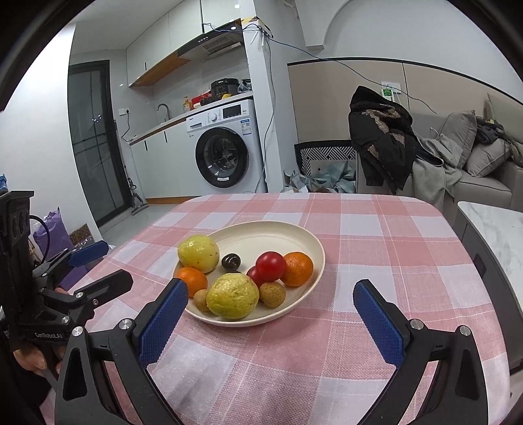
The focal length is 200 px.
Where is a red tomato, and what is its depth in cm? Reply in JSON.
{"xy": [271, 266], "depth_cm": 21.2}
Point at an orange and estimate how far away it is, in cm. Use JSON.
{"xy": [300, 267], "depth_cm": 22.1}
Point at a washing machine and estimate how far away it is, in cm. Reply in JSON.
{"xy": [224, 135], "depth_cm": 143.7}
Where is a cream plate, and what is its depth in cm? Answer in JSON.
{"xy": [251, 239], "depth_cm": 33.8}
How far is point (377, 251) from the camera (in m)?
0.268
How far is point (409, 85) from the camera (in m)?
1.354
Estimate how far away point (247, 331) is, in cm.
19.0
